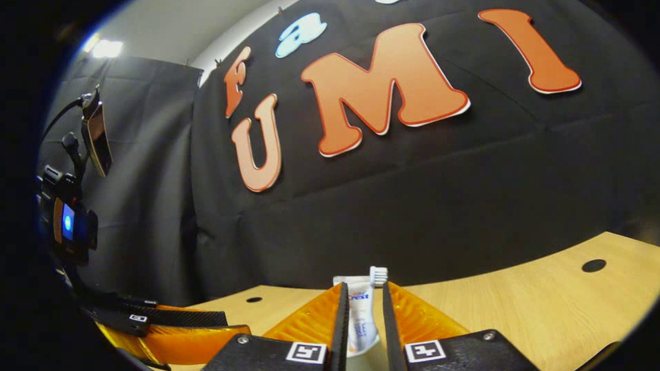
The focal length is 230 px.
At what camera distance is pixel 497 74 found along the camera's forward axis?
0.960 ft

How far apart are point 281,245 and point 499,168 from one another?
64.4 centimetres

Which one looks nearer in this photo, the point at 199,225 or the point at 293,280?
the point at 293,280

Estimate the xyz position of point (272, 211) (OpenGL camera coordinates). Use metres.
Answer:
(-0.185, -0.092, -0.694)

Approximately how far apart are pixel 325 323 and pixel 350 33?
690 mm

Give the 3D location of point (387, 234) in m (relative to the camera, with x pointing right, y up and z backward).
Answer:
(0.128, -0.124, -0.474)

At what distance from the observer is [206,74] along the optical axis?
1.102 meters

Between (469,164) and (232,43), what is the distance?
1410 millimetres

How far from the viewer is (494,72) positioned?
0.971ft

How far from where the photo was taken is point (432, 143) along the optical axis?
0.398 metres

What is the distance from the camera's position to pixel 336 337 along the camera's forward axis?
7.9 cm

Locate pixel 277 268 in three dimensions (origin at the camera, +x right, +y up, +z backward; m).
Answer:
(-0.190, -0.322, -0.708)

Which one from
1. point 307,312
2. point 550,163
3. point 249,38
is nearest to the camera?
point 307,312

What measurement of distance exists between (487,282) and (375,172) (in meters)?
0.357

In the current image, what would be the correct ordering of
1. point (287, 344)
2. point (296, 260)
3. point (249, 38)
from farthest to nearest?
point (249, 38) → point (296, 260) → point (287, 344)

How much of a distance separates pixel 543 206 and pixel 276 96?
794 millimetres

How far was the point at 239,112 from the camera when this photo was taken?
808mm

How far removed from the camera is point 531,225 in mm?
290

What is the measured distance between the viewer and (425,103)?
0.391m

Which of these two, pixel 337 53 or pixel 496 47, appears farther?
pixel 337 53

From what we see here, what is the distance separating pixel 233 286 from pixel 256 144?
768mm

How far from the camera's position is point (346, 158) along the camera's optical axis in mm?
517

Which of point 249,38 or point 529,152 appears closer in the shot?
point 529,152
